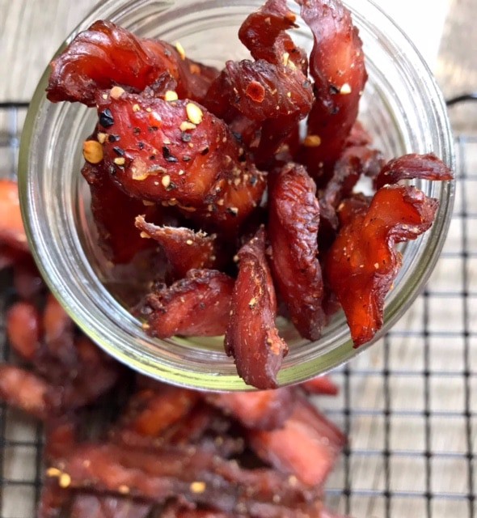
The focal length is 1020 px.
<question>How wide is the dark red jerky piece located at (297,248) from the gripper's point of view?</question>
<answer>approximately 0.9 centimeters</answer>
